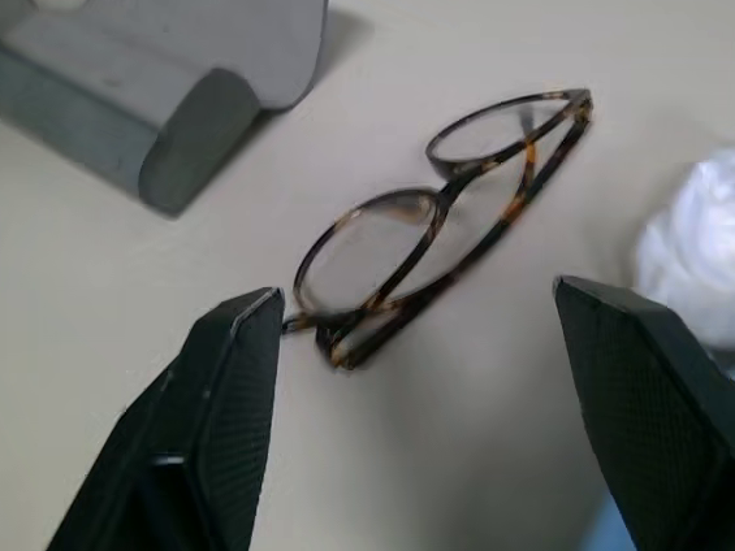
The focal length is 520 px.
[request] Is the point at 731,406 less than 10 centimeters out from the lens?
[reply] Yes.
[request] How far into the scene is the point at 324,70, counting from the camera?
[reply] About 23.0 centimeters from the camera.
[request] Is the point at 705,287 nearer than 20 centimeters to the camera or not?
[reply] Yes.
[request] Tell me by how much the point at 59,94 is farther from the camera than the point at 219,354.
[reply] Around 11.7 centimeters deeper.
